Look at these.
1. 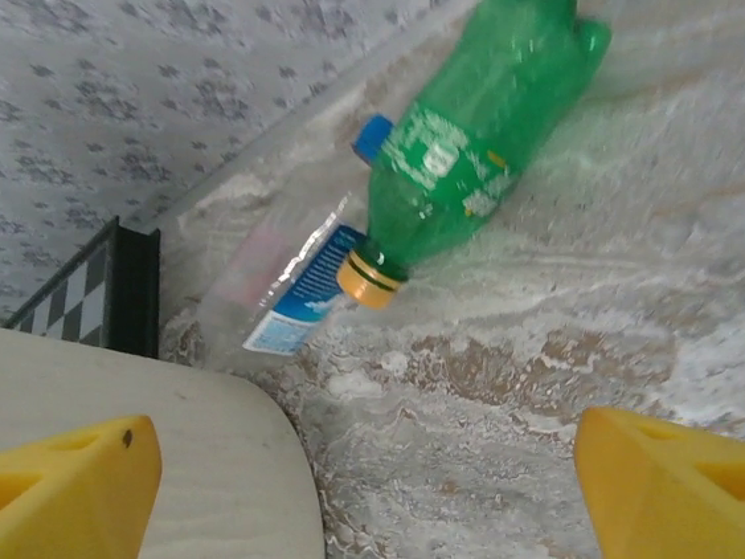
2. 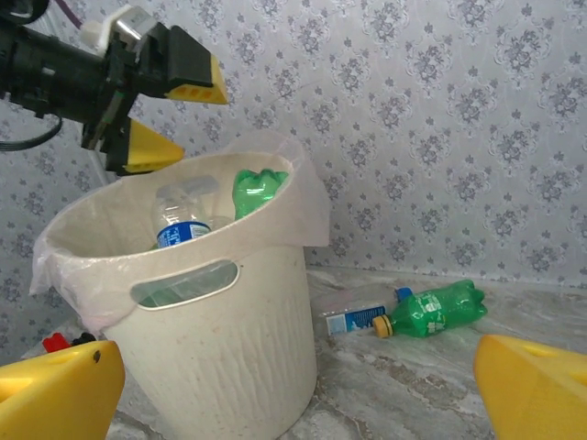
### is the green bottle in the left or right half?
right

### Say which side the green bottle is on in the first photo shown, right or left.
right

